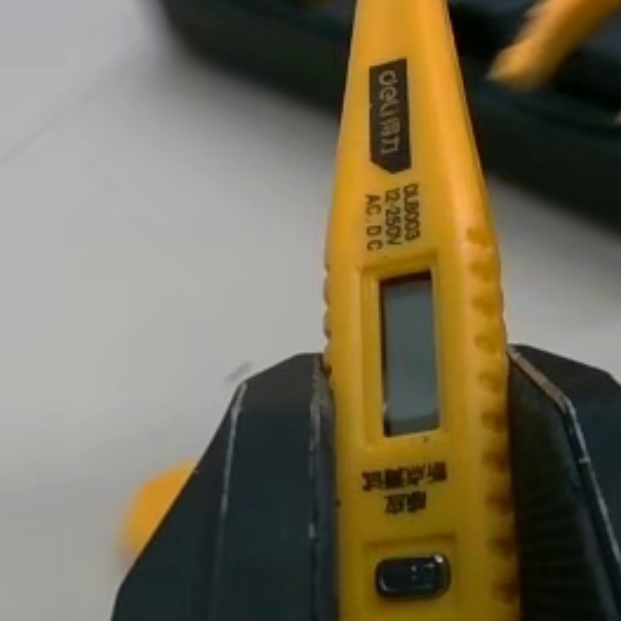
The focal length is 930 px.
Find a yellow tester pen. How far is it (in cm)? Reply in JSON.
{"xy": [415, 243], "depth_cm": 8.9}
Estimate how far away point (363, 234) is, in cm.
9.2
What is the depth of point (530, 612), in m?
0.07
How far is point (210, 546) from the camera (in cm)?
6.4
